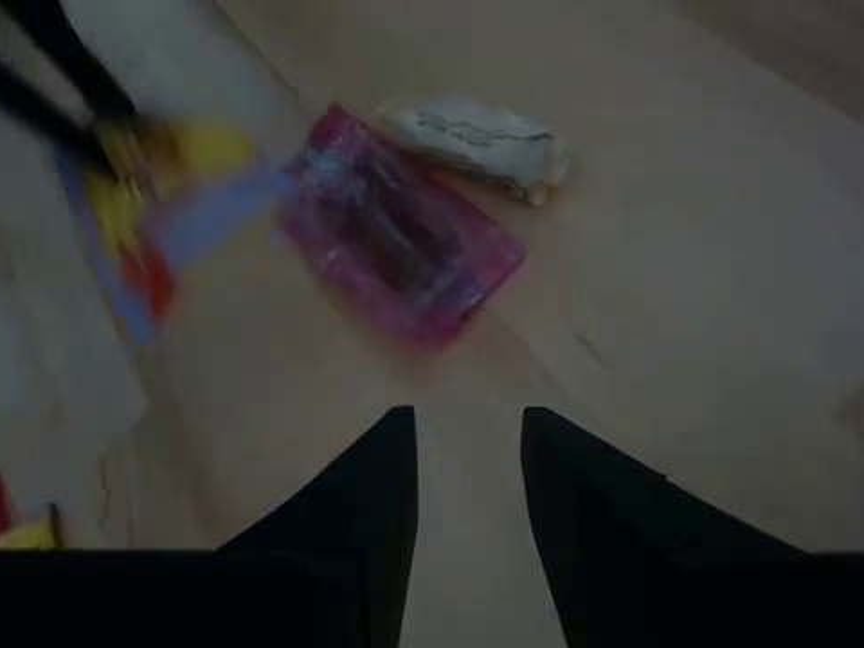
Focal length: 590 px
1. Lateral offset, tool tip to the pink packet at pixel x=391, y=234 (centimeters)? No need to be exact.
Something like 2 cm left.
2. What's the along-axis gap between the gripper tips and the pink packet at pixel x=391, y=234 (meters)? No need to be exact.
0.12 m more.
